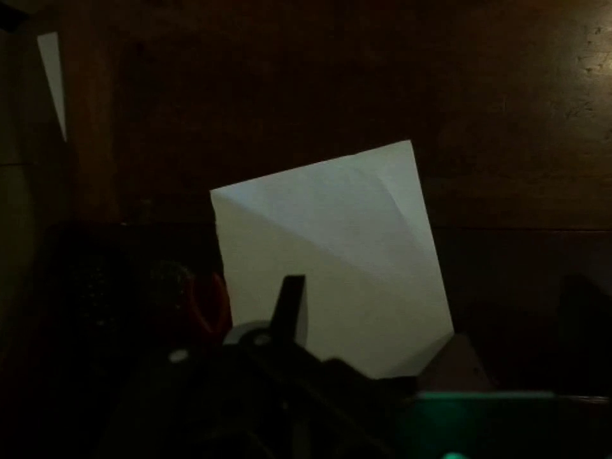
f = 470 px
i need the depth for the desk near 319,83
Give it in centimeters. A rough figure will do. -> 55 cm
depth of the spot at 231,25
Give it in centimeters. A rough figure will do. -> 55 cm
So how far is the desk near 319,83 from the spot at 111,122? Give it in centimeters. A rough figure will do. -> 26 cm
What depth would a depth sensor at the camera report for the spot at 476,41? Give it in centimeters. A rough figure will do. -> 51 cm
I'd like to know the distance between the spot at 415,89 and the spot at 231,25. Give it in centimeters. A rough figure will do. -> 23 cm
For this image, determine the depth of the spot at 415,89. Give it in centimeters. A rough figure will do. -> 53 cm
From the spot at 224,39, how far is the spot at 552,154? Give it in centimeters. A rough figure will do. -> 40 cm
